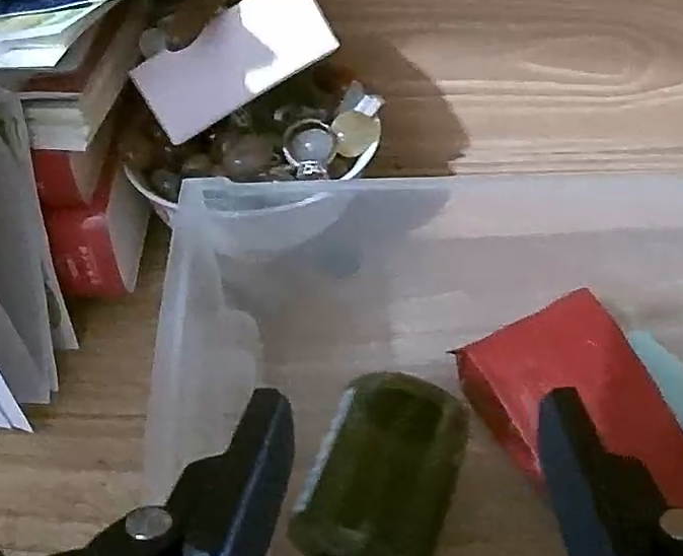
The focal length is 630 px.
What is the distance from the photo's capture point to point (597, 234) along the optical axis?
21.5 cm

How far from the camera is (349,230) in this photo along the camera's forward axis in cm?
20.5

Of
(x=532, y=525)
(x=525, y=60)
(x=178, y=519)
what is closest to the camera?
(x=178, y=519)

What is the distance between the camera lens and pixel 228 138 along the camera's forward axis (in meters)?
0.231

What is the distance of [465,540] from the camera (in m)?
0.186

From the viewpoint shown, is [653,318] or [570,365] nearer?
[570,365]

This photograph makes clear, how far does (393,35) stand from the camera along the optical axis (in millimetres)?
287

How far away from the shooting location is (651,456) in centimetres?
18.3

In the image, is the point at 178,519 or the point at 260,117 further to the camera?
the point at 260,117

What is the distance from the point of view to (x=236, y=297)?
0.736 ft

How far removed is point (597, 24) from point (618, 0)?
0.018 metres

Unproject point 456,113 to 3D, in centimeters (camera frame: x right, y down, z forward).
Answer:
(6.1, -8.8, 32.0)

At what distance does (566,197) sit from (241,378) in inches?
5.07

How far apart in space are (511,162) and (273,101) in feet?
0.513

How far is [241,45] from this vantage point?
211mm

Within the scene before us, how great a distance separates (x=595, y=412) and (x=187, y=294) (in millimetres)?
134

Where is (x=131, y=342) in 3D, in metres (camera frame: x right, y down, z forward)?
(-0.087, 0.027, 0.246)

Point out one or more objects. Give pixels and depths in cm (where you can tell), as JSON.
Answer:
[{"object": "clear plastic bin", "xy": [206, 323]}, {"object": "small white box", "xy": [236, 59], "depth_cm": 21.4}, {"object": "dark green bottle", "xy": [383, 495], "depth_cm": 15.9}]
